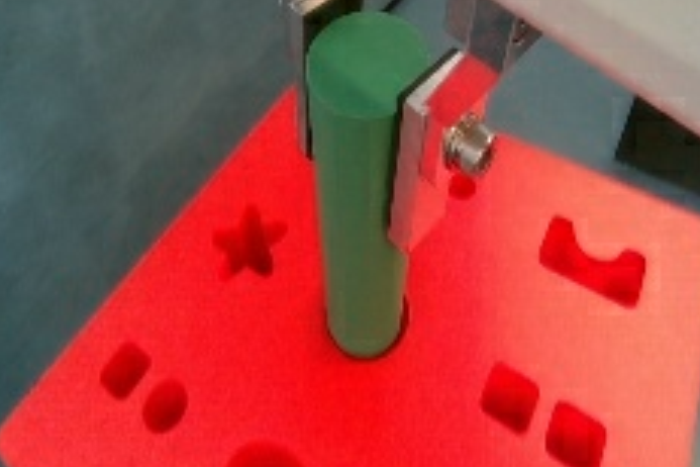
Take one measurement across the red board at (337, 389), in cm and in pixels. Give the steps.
Real span ≈ 24.8 cm
Opposite edges: (68, 348), (688, 444)
Span in pixels = sqrt((688 - 68)^2 + (444 - 348)^2) = 627 px
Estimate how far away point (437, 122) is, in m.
0.109
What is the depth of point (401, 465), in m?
0.172
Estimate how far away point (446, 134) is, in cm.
10.9
